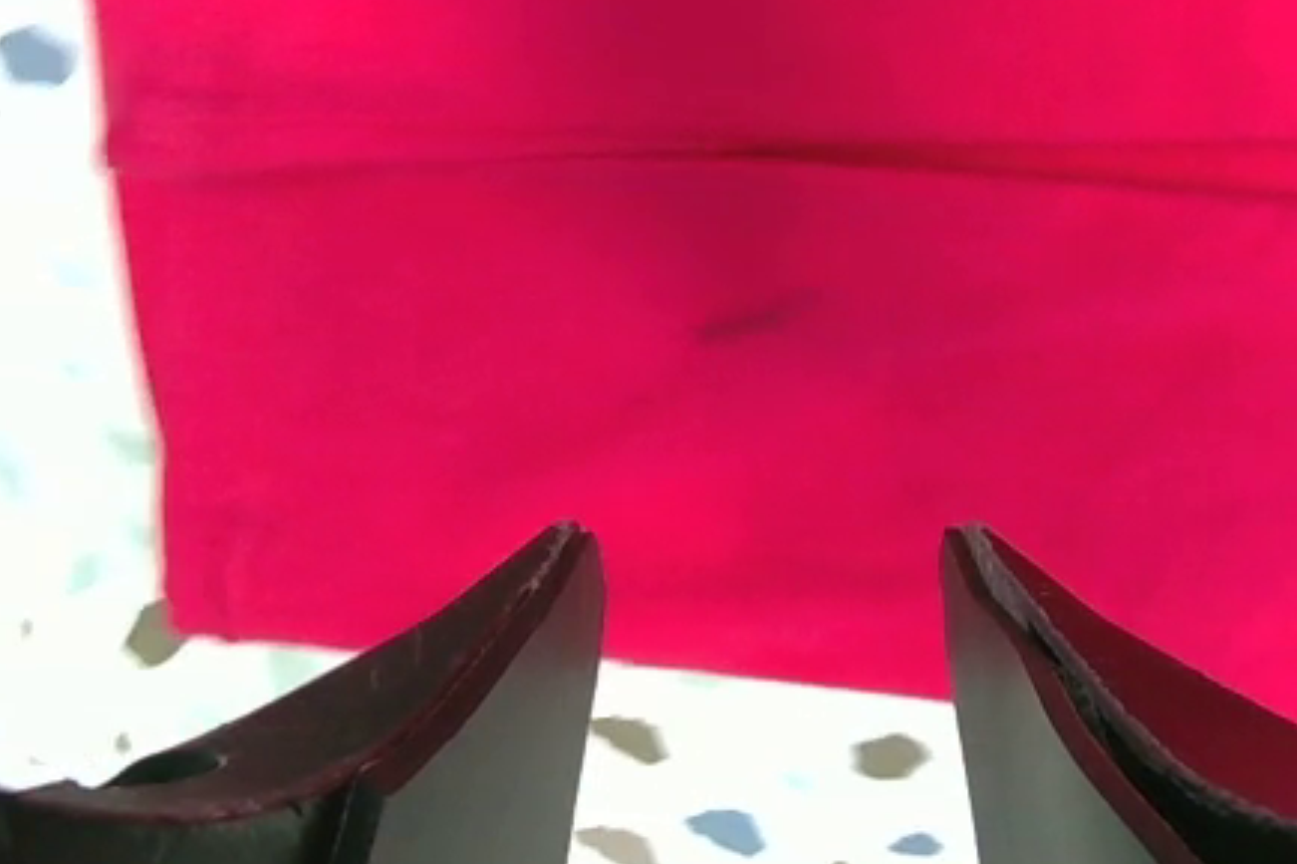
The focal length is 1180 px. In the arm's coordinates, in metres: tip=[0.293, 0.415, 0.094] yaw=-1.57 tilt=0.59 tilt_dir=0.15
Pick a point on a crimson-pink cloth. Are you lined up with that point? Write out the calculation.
Crimson-pink cloth: at (763, 121)
Going straight down, the gripper lands at: (809, 379)
Error right in the picture ≈ -0.008 m
Error up in the picture ≈ 0.048 m
Picture right, in the arm's axes = (cos(yaw), sin(yaw)) = (cos(-1.57), sin(-1.57)) = (0.001, -1.000)
Picture up, in the arm's axes = (-sin(yaw), cos(yaw)) = (1.000, 0.001)
Move = error right · picture right + error up · picture up = -0.008 · (0.001, -1.000) + 0.048 · (1.000, 0.001) = (0.048, 0.008) m
New position = tip + move = (0.293, 0.415) + (0.048, 0.008) = (0.341, 0.423) m
Distance to move = √(0.048² + 0.008²) = 0.049 m
Lined up (within 0.02 m)? 0.049 ≥ 0.02, so no
